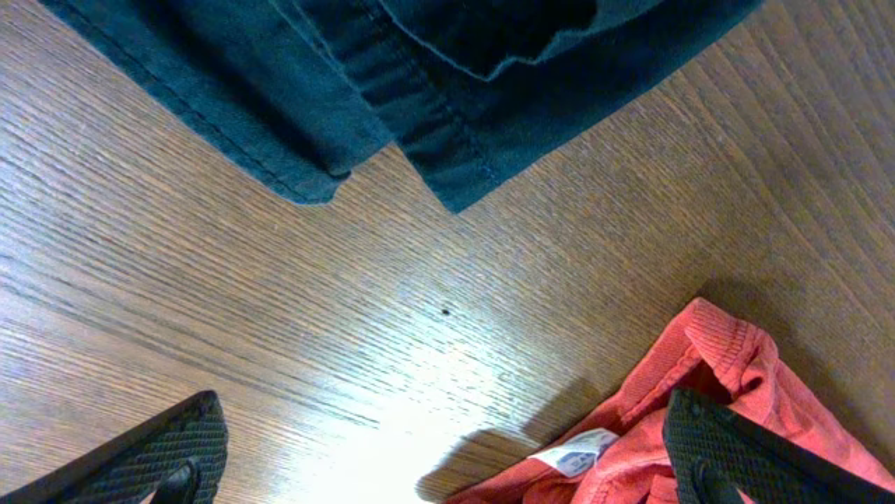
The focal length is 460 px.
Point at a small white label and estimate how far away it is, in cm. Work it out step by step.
Location: (569, 457)
Edge pixels: (552, 466), (616, 437)
Size in the image = sqrt((616 - 552)^2 + (466 - 437)^2) = 70 px
Physical size ≈ 3.3 cm
Depth = focal length * physical size / size in the image = 460 * 3.3 / 70 = 21.7 cm
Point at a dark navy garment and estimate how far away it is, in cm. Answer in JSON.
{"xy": [305, 81], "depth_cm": 9.0}
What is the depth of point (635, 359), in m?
0.19
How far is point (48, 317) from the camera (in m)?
0.14
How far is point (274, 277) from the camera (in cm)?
14.6
